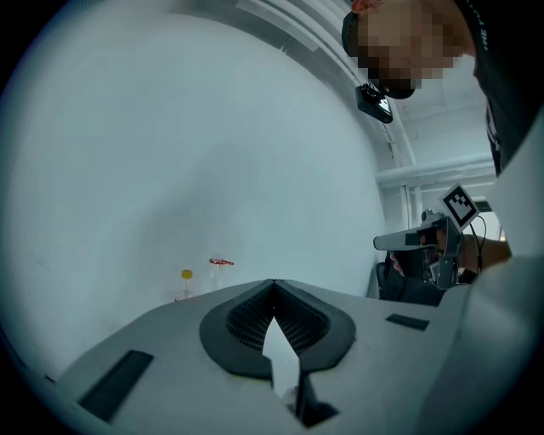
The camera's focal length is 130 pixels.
The spot at (185,127) — depth?
A. 47.1 cm
B. 30.9 cm
B
Compute the depth of the spot at (387,225) in camera coordinates.
A. 159.4 cm
B. 247.8 cm
A
Is the distance from the camera to the spot at (369,234) greater than the distance to the spot at (229,258)?
A. Yes
B. No
A
How far back from the lens is the spot at (178,158)?
A. 18.6 cm
B. 30.5 cm
B
What's the depth to the spot at (223,115)?
A. 18.9 cm
B. 37.5 cm
C. 4.8 cm
D. 9.5 cm
B
how far away is the spot at (291,217) from the camera in this shot
A. 54.1 cm
B. 28.3 cm
A
How far apart, point to point, are the spot at (185,127) and the spot at (229,258)?
A. 44.6 cm
B. 180.6 cm
C. 363.4 cm
D. 89.7 cm
A
